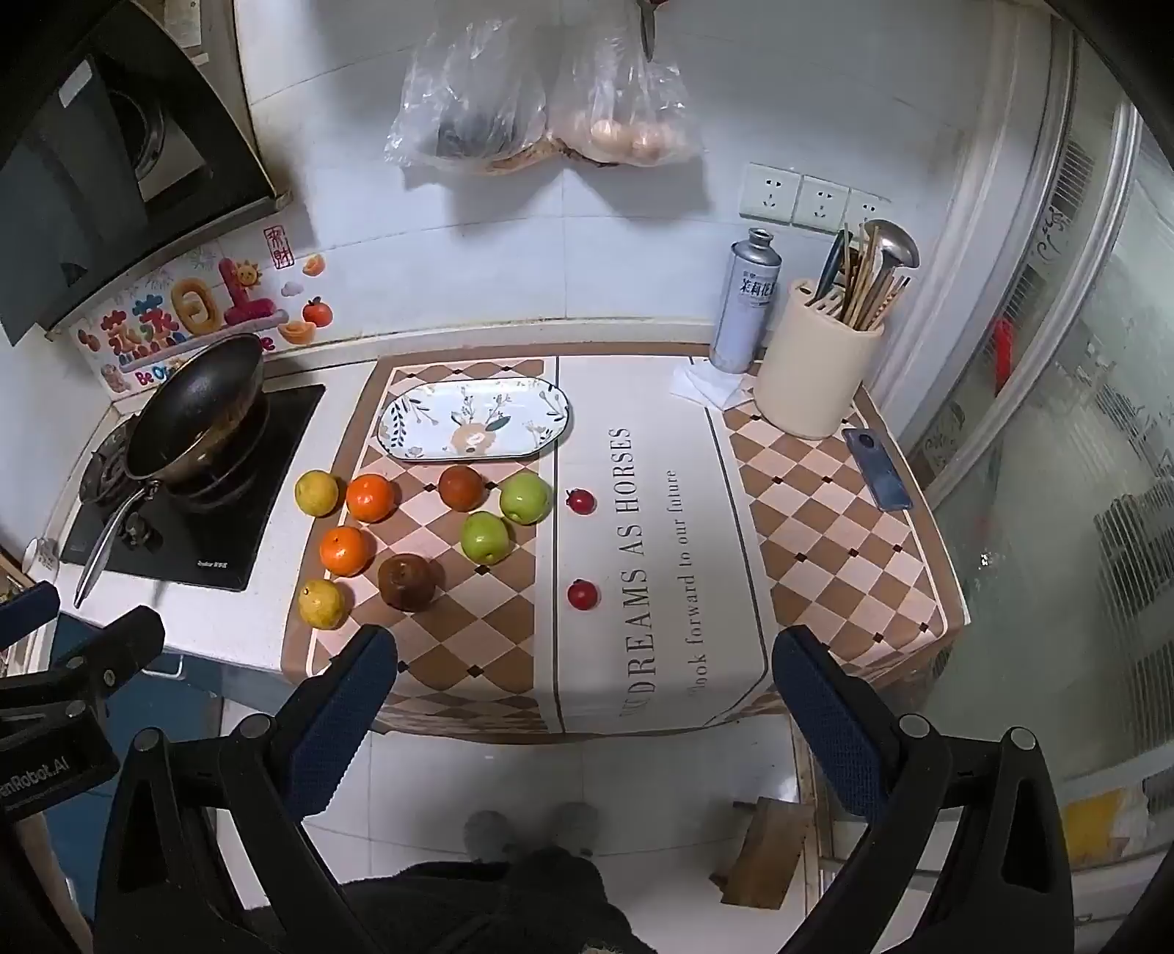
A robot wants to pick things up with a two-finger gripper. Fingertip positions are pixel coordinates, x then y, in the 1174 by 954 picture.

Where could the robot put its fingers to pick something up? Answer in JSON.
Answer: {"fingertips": [[455, 554], [516, 533]]}

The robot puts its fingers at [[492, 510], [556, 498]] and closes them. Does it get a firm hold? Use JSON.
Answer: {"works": true}

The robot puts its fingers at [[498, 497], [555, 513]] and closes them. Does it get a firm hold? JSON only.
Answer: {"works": true}

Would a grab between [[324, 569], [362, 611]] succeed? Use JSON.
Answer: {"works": false, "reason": "slips"}

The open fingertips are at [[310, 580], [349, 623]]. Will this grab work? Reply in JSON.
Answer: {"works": true}

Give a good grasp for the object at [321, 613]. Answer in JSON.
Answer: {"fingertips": [[308, 630], [338, 580]]}

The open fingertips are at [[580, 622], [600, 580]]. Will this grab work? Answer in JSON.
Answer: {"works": true}

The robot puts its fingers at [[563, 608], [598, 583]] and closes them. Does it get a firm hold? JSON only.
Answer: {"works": true}

